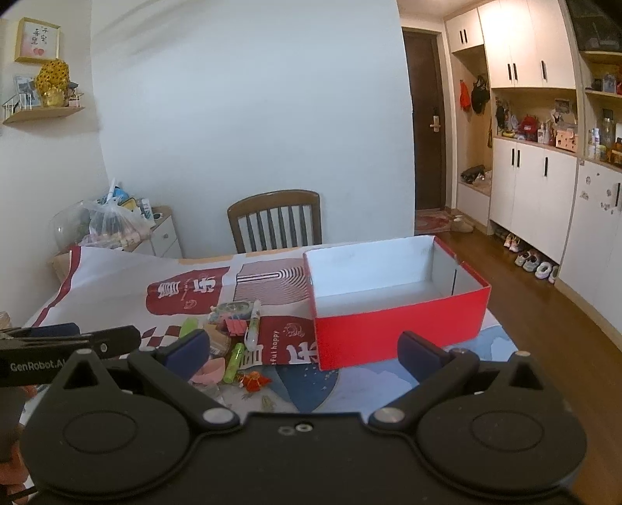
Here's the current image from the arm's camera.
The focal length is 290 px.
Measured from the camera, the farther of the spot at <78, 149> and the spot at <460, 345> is the spot at <78, 149>.
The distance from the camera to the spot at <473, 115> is 2.4 m.
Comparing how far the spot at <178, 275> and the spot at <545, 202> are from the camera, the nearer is the spot at <178, 275>.
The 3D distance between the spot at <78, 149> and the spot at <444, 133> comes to 3.3 m.
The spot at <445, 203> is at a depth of 3.0 m.
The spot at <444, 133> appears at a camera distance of 2.7 m.
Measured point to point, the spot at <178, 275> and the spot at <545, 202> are 2.3 m apart.
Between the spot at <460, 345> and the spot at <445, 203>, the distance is 3.1 m.
